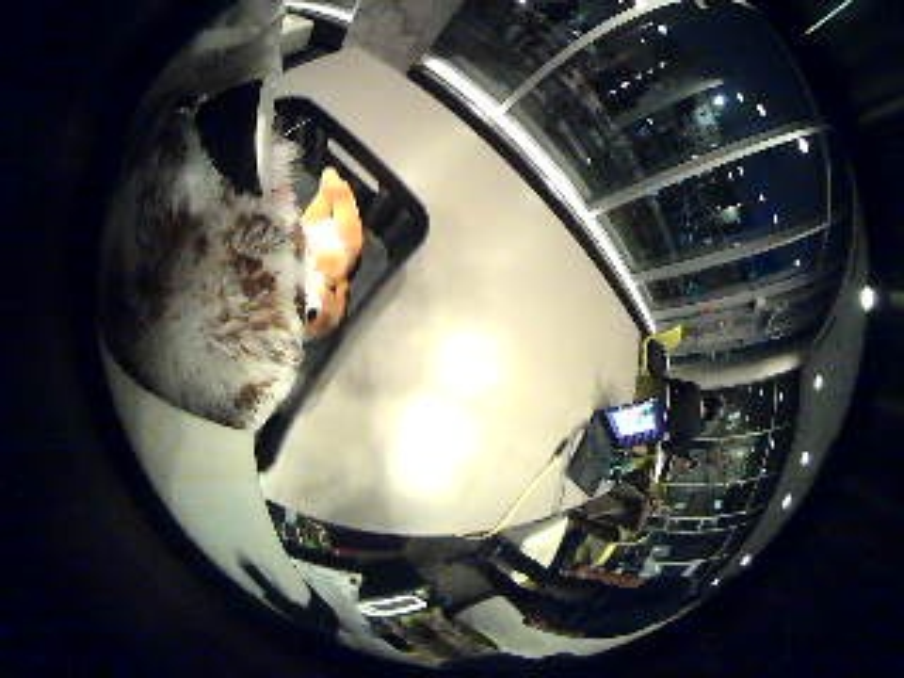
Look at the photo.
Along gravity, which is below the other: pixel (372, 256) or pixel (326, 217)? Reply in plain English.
Pixel (372, 256) is lower.
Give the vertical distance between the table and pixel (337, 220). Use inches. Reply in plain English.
It's 3.3 in up.
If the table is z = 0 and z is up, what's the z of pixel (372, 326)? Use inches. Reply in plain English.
It's 0.0 in up.
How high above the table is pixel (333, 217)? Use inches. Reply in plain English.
Its height is 3.1 in.
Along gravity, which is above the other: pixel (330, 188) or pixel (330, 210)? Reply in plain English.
Pixel (330, 188) is higher.
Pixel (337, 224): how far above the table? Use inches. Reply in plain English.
Its height is 3.2 in.
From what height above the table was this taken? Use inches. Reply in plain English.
The camera is at 13.8 in.
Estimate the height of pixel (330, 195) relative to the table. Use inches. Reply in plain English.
Its height is 3.5 in.
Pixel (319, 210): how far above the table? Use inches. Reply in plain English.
Its height is 2.8 in.
